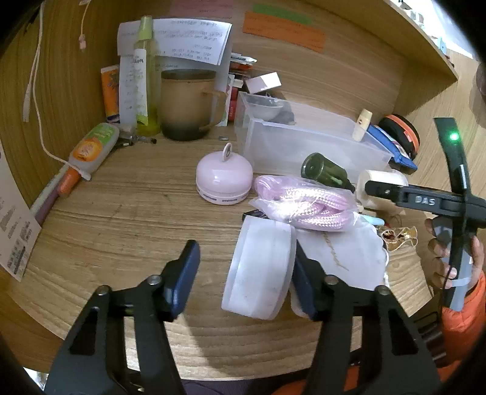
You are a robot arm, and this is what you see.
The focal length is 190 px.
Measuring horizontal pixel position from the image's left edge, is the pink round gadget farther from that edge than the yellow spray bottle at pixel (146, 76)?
yes
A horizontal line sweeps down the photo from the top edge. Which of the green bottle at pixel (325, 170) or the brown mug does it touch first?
the brown mug
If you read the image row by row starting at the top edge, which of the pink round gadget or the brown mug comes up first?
the brown mug
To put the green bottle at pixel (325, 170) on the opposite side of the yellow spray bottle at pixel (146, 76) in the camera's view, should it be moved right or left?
left
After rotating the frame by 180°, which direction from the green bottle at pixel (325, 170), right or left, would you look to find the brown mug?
right
